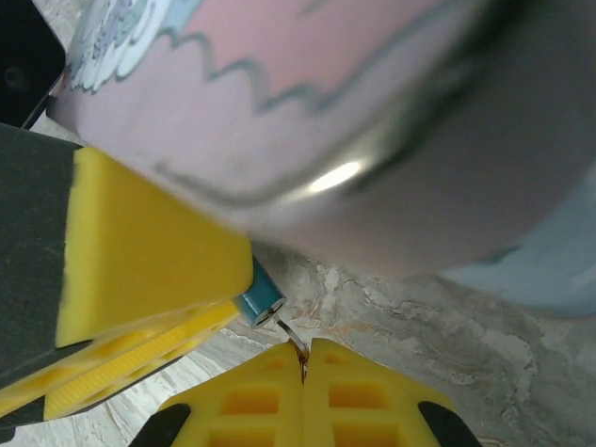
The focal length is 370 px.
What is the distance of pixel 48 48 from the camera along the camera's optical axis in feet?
0.408

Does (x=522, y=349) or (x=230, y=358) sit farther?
(x=230, y=358)

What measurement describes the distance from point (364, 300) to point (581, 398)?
6.3cm

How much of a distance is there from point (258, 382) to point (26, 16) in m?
0.130

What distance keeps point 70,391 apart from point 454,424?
83 mm

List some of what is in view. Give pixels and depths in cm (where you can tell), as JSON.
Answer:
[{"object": "half-hidden padlock", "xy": [261, 300], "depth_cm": 8.1}, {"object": "key", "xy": [290, 332]}]

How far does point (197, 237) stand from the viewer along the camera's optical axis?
0.076 m

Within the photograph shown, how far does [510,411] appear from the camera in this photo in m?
0.099

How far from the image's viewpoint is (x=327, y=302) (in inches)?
5.41

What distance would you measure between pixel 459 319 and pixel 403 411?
6.0 cm

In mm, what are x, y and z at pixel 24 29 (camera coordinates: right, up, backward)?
(-86, 61, -115)

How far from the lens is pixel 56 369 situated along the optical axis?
6.1 centimetres

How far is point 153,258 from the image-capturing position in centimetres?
6.7

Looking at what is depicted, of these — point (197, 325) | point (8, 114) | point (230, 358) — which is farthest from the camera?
point (230, 358)

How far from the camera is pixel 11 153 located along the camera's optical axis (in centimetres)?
6.4

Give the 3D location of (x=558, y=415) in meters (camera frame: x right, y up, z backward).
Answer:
(0.067, -0.049, -0.093)

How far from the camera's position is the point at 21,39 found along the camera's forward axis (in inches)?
4.52

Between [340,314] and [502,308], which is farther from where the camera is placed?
[340,314]
